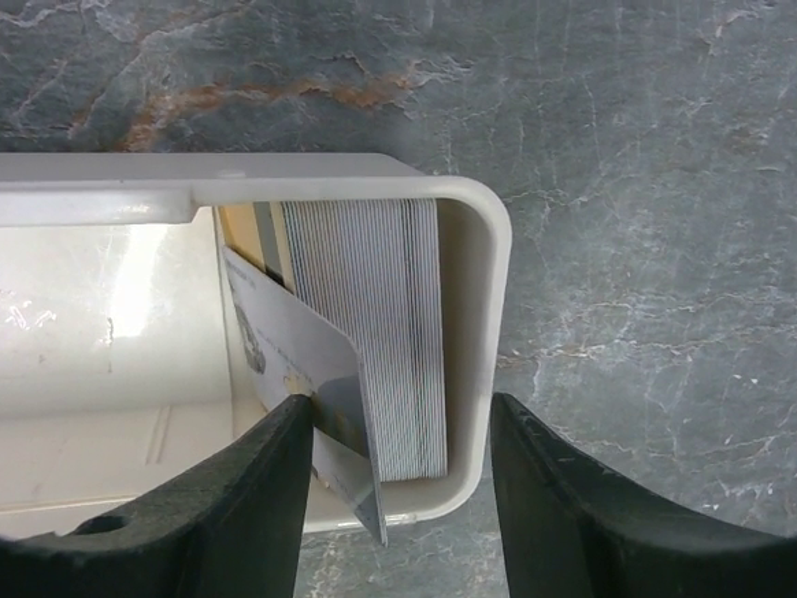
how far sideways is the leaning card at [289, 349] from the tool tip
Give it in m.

0.028m left.

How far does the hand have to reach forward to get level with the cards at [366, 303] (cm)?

1.5cm.

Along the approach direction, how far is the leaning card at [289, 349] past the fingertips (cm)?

1.2cm.

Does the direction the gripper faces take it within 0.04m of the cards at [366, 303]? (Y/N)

Y.

